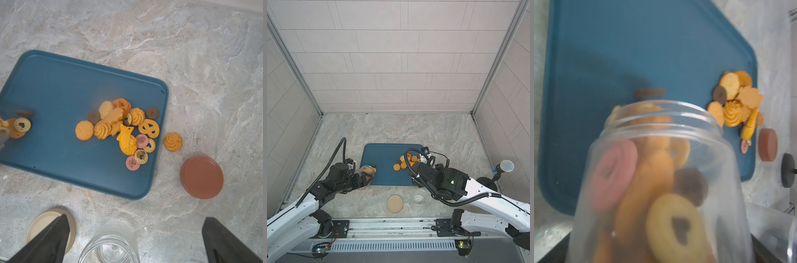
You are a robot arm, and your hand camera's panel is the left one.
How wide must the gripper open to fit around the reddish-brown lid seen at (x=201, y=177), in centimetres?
8.8 centimetres
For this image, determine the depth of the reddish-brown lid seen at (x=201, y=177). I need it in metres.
0.300 metres
